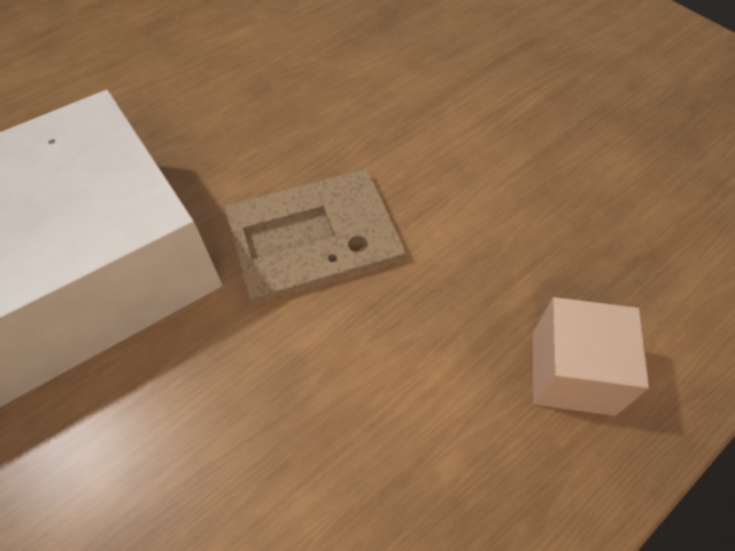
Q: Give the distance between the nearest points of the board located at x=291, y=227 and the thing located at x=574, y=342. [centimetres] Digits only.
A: 9.1
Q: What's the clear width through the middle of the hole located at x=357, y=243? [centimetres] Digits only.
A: 1.3
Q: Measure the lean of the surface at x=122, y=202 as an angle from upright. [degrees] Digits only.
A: 90
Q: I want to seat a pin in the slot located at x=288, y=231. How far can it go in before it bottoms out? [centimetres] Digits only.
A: 0.8
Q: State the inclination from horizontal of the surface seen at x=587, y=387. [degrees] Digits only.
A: 90
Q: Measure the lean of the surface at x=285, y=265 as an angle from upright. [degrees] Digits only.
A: 90
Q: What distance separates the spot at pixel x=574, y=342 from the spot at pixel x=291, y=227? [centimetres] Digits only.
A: 19.4
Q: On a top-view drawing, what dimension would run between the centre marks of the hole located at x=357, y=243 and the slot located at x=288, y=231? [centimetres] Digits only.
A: 4.6
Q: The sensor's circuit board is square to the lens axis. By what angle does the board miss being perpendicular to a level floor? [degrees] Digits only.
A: 58
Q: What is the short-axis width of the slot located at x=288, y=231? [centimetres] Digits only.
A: 2.7
